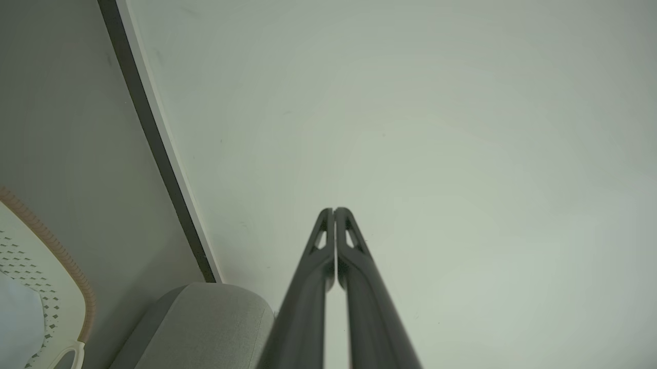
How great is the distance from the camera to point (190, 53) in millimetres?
547

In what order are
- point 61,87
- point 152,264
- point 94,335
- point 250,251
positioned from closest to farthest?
1. point 61,87
2. point 94,335
3. point 152,264
4. point 250,251

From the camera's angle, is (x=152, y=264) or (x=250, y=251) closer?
(x=152, y=264)

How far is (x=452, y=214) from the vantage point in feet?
2.525

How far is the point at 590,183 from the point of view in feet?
2.250

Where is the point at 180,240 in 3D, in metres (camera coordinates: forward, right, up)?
(0.814, -0.490, -0.147)

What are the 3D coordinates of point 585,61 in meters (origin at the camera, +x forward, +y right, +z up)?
(0.533, 0.579, 0.304)

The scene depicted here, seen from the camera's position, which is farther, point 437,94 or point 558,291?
point 558,291

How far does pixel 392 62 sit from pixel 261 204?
20.58 inches

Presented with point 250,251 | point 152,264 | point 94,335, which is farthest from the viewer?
point 250,251

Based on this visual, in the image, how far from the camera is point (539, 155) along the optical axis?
65.5cm

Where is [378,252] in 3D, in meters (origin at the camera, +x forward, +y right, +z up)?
(0.862, 0.167, -0.196)

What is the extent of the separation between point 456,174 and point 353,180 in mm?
286

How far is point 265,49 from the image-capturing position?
1.774 feet

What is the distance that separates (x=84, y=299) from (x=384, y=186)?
0.664m

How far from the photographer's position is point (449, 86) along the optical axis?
57.5 cm

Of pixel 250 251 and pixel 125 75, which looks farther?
pixel 250 251

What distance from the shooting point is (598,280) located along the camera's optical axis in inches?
34.94

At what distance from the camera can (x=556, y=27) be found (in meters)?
0.502

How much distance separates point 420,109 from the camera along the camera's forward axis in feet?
1.984

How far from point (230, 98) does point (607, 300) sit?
1.549 metres

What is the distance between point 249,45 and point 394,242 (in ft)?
2.265

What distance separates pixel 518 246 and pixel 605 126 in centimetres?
42.0
